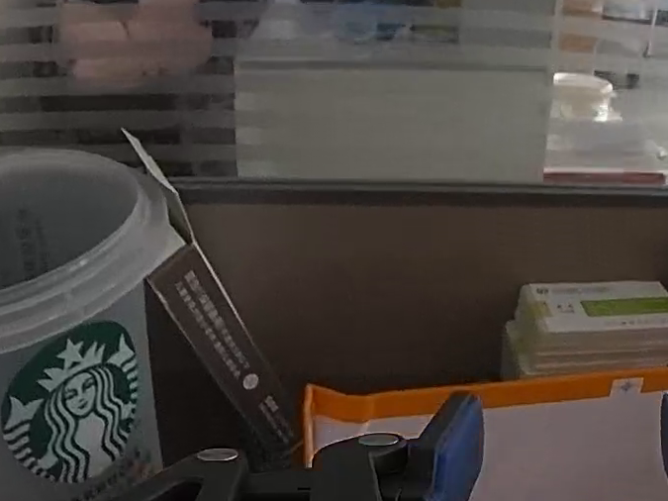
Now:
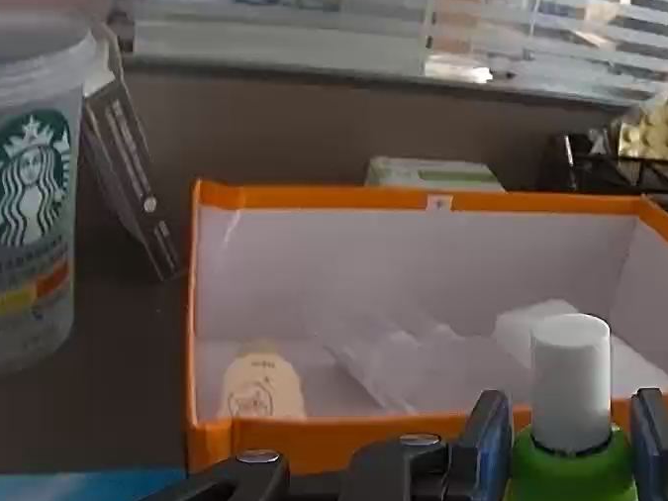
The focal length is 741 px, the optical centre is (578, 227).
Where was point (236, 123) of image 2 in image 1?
[351, 255]
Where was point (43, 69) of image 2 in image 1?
[81, 274]
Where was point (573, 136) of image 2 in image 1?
out of view
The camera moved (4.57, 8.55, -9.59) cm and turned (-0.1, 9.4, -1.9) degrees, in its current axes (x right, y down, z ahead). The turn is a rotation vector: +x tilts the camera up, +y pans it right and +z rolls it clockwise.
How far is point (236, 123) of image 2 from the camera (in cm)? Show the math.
Match in image 1: (351, 255)
Lens distortion: too large to triangulate
Depth ≈ 49.0 cm
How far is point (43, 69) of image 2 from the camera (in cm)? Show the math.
Match in image 1: (81, 274)
Lens distortion: too large to triangulate
Depth ≈ 27.7 cm
